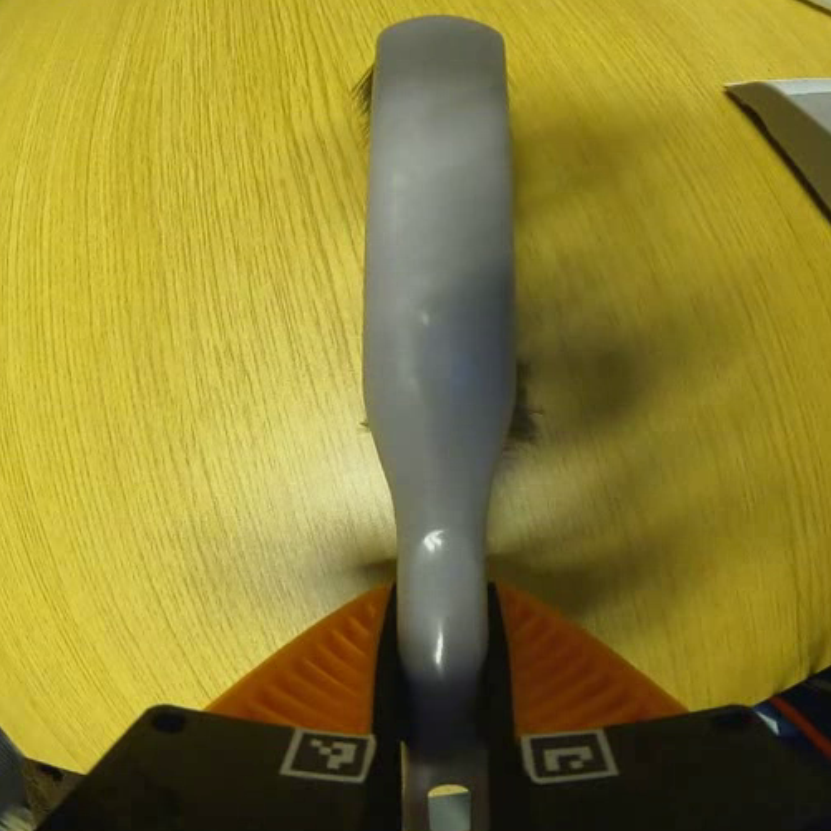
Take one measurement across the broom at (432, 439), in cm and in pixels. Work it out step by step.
Actual size ≈ 2.9 cm
Opposite edges: (374, 439), (505, 439)
Apparent size = 505 - 374 = 131 px
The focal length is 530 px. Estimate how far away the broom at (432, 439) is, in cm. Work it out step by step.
Depth = focal length * actual size / apparent size = 530 * 2.9 / 131 = 11.7 cm
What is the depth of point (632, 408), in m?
0.16
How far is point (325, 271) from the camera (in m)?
0.16
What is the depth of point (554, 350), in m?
0.16
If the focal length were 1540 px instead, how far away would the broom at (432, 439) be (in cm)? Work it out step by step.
Depth = focal length * actual size / apparent size = 1540 * 2.9 / 131 = 34.1 cm
